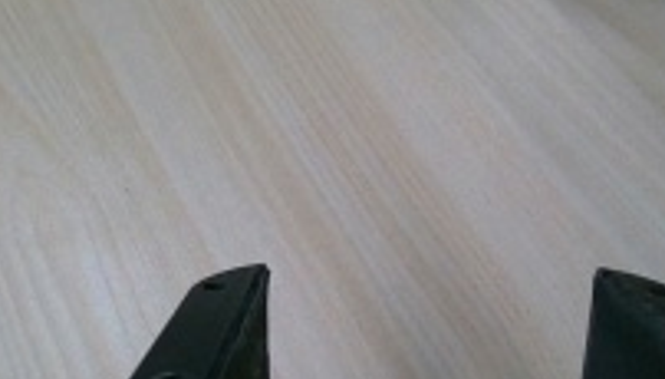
From the look of it, pixel (166, 219) is 18.9 cm from the camera.
In the real scene, pixel (469, 219) and pixel (386, 189) are separated by 2.2 cm, point to point.
The estimated distance from pixel (334, 370) to pixel (393, 196) is 4.6 cm.
From the look of it, pixel (465, 304) is 16.5 cm from the camera.
The distance from pixel (465, 304) to pixel (166, 219) is 8.1 cm.
The camera sees pixel (469, 255) at a depth of 16.9 cm.
Looking through the camera, pixel (386, 189) is about 18.0 cm away.
